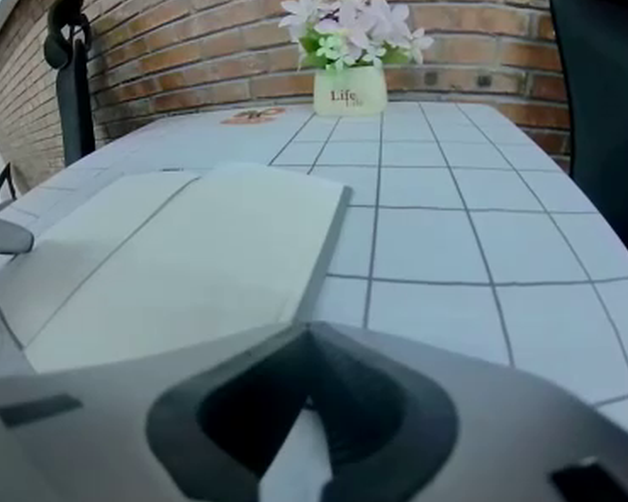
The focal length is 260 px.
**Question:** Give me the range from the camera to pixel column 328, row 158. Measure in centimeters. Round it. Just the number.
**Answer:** 26

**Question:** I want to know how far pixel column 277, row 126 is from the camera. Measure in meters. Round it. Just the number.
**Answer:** 0.37

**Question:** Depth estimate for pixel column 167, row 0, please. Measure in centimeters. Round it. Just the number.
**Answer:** 38

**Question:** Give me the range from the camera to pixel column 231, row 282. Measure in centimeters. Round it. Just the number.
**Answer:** 14

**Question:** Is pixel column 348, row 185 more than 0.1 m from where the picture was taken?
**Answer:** Yes

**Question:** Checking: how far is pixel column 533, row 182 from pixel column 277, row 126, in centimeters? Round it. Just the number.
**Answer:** 35

